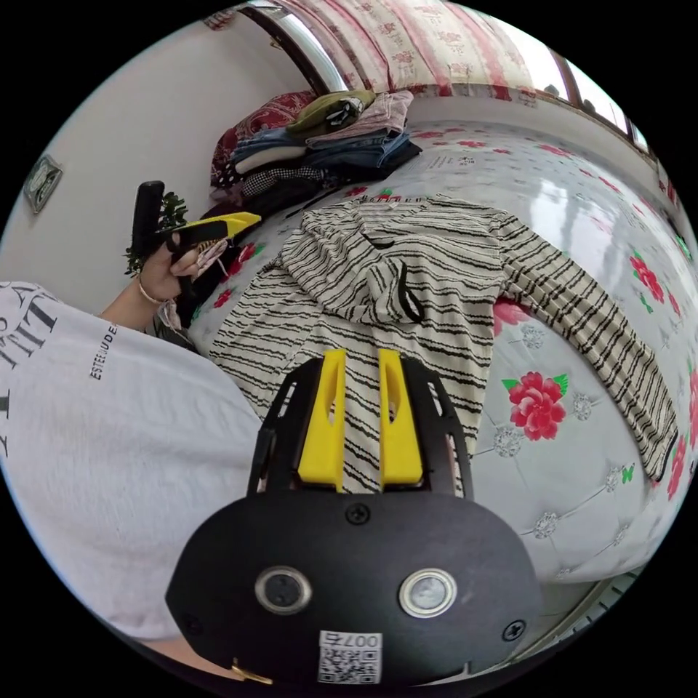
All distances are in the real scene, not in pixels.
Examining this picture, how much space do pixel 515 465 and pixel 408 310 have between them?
29.2cm

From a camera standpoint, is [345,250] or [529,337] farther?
[345,250]

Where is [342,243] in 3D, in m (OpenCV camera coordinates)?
(-0.024, -0.296, 0.492)

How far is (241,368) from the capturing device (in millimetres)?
447

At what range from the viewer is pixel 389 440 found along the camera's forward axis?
0.069m

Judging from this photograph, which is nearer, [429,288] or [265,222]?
[429,288]

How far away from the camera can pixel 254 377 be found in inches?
16.29

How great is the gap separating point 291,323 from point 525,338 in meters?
0.461

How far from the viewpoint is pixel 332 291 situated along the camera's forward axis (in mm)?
433

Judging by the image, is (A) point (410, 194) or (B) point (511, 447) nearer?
(B) point (511, 447)

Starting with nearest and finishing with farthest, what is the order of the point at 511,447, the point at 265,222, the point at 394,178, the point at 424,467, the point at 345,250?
the point at 424,467 → the point at 511,447 → the point at 345,250 → the point at 394,178 → the point at 265,222

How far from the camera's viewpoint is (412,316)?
0.333 metres

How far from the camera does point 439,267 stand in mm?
358

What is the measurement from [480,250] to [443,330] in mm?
226

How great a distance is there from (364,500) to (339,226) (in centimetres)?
67.8

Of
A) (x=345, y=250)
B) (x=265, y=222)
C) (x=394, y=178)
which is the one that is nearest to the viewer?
(x=345, y=250)

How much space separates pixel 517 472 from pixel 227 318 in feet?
2.537

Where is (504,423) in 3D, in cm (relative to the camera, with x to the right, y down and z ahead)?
(21.3, 9.4, 22.8)

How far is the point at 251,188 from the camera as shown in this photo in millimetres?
774

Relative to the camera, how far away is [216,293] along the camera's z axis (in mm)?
756

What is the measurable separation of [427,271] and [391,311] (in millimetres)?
115

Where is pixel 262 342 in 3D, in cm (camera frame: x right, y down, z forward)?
(-21.0, -3.2, 46.0)

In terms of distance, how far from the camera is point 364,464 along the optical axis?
269 mm
